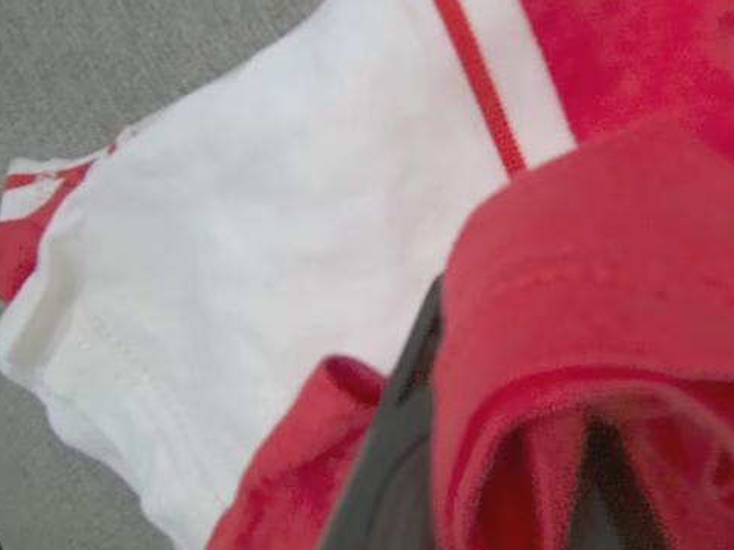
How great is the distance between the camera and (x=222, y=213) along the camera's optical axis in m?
0.146

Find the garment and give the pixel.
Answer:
(727, 270)

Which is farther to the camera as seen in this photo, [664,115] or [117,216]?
[117,216]

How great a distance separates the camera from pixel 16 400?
0.643 feet

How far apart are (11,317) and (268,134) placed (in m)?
0.076

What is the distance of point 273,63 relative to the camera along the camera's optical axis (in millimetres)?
138

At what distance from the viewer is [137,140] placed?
153 mm

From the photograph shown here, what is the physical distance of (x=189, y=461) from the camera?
154mm

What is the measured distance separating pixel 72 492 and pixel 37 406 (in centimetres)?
2.2

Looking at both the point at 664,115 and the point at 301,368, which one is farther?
the point at 301,368

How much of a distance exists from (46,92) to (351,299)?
101 millimetres

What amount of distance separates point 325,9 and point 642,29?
5.6cm

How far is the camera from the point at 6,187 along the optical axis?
19.1 cm

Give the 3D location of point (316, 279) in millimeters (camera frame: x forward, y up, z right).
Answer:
(140, -1, -9)

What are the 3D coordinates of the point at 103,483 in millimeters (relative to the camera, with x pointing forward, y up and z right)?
(187, -48, -61)

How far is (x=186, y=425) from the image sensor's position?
155 mm

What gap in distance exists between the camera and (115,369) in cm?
16.4
